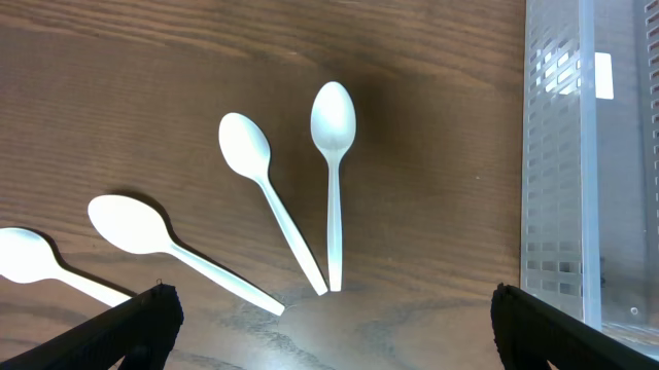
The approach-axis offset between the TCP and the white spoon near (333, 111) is 8 inches.
